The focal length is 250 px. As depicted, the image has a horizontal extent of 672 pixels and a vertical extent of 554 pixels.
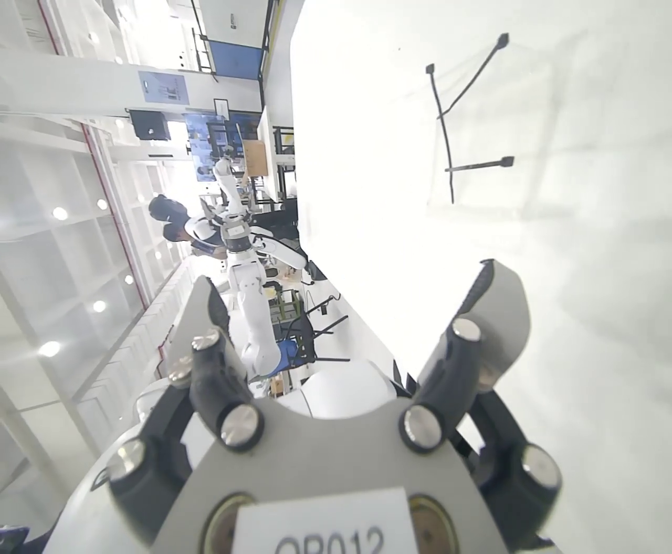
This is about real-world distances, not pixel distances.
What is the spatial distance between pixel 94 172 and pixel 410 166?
687.5 cm

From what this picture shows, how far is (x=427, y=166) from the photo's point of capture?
230 mm

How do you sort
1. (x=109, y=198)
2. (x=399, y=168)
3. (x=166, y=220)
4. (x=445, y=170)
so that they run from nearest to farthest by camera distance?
1. (x=445, y=170)
2. (x=399, y=168)
3. (x=166, y=220)
4. (x=109, y=198)

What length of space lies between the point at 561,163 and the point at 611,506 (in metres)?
0.19

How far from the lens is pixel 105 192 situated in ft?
15.73

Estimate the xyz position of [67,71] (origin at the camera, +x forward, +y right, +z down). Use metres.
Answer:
(3.586, -4.256, -2.996)

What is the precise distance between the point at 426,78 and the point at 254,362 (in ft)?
2.74

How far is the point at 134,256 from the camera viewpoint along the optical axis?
5010 millimetres

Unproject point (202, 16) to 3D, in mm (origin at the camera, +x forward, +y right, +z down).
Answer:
(2959, -1746, -3136)

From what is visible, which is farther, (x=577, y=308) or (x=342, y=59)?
(x=342, y=59)

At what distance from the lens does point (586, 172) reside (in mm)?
122

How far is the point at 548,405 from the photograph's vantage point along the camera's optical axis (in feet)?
0.50

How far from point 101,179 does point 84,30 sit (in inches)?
97.40

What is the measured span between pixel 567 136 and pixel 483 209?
0.195 feet

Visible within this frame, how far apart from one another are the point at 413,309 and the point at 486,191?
14.9 centimetres

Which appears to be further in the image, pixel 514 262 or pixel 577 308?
pixel 514 262

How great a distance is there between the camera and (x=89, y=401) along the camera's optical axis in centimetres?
376.1

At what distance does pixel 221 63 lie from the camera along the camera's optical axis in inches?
152.72

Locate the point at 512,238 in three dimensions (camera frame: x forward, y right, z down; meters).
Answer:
(0.161, 0.117, -0.017)

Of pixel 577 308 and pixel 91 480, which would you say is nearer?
pixel 577 308

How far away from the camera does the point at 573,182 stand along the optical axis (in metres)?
0.13

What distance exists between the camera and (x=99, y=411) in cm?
385.4

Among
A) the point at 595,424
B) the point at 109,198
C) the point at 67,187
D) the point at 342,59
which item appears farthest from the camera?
the point at 109,198
